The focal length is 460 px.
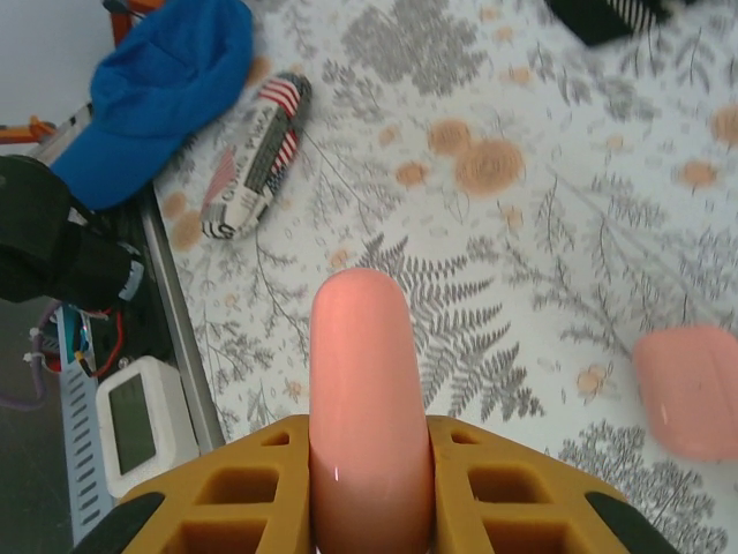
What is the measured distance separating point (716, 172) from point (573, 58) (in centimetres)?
12.6

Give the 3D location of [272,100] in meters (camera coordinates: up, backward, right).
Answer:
(0.147, -0.379, -0.082)

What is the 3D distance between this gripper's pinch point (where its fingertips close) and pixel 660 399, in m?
0.176

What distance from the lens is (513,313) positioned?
267 mm

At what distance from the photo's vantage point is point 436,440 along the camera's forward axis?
3.16 inches

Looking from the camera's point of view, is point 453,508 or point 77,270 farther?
point 77,270

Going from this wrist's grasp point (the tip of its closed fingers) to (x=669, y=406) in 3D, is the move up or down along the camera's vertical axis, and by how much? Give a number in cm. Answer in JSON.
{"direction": "down", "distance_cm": 2.5}

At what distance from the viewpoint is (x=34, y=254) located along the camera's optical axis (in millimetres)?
301

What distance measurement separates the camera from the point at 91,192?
1.415 ft

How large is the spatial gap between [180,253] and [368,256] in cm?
18.6

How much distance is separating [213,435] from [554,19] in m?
0.392

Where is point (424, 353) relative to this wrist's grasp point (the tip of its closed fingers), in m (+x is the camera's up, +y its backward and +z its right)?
(-0.013, -0.185, 0.033)

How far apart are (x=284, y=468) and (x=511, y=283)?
22.8cm

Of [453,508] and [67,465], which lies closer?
[453,508]

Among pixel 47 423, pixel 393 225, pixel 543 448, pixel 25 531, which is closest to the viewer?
pixel 543 448

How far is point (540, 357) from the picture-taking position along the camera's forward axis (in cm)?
25.2

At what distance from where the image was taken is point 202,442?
31.6 cm

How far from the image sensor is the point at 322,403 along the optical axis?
8.0 cm

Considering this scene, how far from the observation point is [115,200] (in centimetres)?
43.4

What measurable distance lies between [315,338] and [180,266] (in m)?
0.344

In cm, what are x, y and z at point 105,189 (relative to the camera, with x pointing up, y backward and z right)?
(8.2, -43.1, -25.3)

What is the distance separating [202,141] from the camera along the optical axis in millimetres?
453

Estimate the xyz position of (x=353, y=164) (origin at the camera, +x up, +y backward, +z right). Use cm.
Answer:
(8.9, -36.1, -1.3)

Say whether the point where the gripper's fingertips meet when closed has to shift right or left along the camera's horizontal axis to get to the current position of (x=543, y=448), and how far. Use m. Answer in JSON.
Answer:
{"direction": "right", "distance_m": 0.089}

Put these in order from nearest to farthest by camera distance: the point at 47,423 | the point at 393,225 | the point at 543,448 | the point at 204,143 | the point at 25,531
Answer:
the point at 543,448 < the point at 393,225 < the point at 25,531 < the point at 47,423 < the point at 204,143

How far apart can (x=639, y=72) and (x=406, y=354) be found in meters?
0.306

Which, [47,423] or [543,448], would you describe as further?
[47,423]
